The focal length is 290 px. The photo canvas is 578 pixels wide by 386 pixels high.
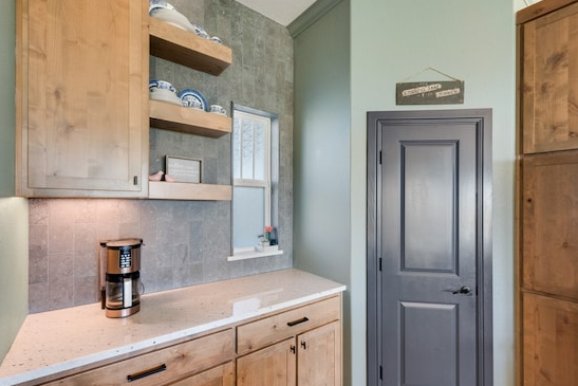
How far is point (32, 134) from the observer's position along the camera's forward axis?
1.31m

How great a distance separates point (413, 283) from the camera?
6.52 feet

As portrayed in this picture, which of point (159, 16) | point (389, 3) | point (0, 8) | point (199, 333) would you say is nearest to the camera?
point (0, 8)

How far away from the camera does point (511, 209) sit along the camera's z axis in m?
1.92

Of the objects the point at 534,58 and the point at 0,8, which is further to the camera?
the point at 534,58

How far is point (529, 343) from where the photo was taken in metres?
1.84

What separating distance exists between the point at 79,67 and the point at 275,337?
1718mm

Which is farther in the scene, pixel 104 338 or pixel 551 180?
pixel 551 180

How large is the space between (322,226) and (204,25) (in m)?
1.76

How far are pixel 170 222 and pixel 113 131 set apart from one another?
0.74 metres

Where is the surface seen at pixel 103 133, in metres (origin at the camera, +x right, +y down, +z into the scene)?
(-0.89, -0.28, 1.47)

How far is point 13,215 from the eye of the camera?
128 centimetres

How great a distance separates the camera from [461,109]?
1947 millimetres

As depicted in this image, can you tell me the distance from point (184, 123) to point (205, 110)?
0.99 feet

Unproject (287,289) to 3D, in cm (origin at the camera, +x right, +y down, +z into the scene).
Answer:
(0, 67, 202)

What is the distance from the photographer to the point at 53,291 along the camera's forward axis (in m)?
1.65

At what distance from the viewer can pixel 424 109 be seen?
1.99m

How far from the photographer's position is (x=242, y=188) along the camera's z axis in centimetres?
253

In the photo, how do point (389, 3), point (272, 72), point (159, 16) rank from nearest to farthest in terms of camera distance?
1. point (159, 16)
2. point (389, 3)
3. point (272, 72)

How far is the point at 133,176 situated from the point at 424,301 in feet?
6.46

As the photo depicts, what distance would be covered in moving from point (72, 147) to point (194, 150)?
0.82m

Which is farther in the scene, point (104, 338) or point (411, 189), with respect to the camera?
point (411, 189)

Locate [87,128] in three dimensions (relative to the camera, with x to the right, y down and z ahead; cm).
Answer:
(-94, -30, 143)
